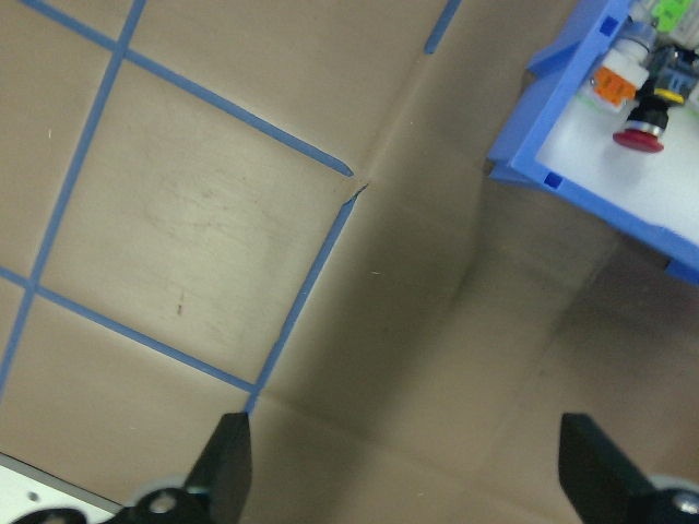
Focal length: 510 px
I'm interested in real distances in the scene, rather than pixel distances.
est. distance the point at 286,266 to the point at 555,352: 27.9 centimeters
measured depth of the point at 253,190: 47.9 centimeters
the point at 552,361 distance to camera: 50.5 centimeters
